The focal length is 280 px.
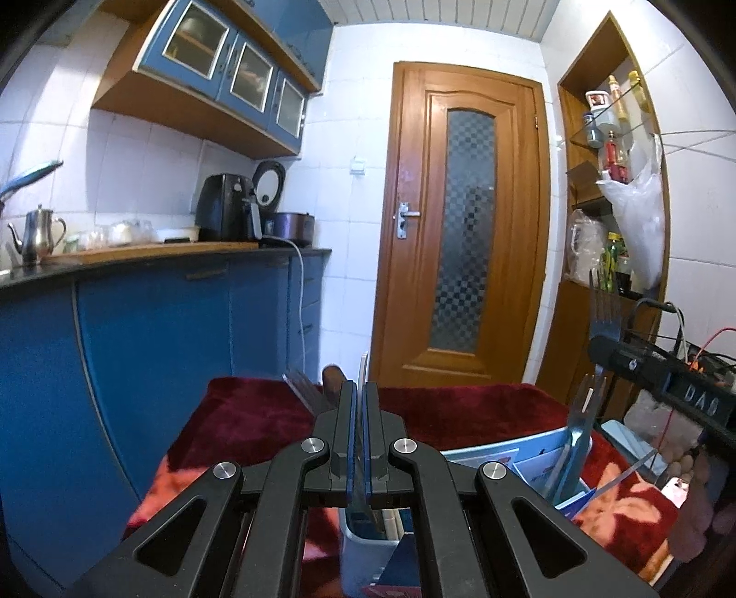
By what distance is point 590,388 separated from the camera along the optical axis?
15.6 cm

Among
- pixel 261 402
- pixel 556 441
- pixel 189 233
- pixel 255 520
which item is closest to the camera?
pixel 255 520

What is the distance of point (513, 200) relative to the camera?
3.943 ft

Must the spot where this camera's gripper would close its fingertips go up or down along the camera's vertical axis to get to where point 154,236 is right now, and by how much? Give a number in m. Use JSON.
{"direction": "up", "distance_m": 0.288}

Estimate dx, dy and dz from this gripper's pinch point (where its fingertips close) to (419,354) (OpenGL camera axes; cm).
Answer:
(30.6, -17.5, -134.0)

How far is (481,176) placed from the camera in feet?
3.990

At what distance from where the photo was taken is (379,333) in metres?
1.494

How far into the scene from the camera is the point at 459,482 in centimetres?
6.5

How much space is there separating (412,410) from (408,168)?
1.249 meters

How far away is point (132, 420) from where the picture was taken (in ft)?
1.417

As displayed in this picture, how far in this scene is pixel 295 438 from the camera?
30.8cm

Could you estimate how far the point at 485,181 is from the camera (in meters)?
1.217

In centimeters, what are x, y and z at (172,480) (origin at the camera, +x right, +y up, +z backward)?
(-18.6, -16.3, -19.8)

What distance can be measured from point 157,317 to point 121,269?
0.476ft

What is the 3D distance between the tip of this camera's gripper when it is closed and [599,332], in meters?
0.153

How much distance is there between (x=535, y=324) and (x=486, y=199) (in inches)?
27.23

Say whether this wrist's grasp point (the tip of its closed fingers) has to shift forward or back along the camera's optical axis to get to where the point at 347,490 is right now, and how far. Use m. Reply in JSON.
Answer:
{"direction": "back", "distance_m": 0.066}

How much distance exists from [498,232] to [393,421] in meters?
1.412

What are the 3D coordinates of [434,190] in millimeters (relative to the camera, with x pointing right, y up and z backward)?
(361, 612, -1277)

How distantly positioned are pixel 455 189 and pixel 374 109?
0.634 meters

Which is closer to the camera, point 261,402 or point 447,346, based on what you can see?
point 261,402

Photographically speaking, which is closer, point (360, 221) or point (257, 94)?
point (257, 94)

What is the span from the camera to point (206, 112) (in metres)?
0.733

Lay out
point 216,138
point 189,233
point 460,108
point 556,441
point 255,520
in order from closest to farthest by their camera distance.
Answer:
point 255,520 → point 556,441 → point 189,233 → point 216,138 → point 460,108

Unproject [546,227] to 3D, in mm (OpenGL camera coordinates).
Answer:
(950, 445, -1186)

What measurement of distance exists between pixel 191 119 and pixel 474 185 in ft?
4.332

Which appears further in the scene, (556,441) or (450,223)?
(450,223)
